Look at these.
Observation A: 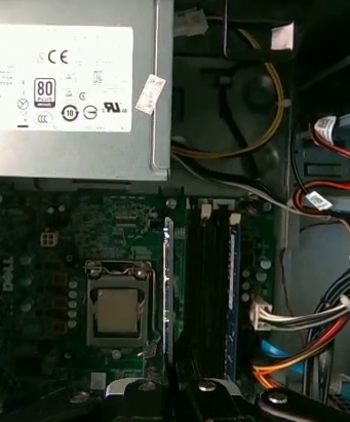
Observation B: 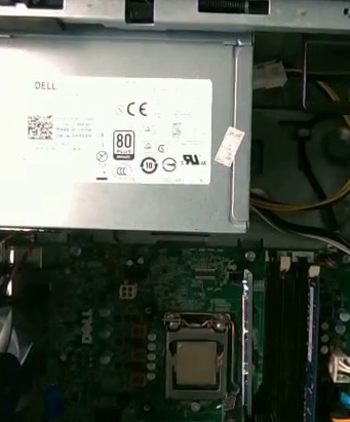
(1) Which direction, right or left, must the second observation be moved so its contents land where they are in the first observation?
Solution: left
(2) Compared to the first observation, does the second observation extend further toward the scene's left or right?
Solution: left
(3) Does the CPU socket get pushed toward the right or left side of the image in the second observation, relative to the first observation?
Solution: right
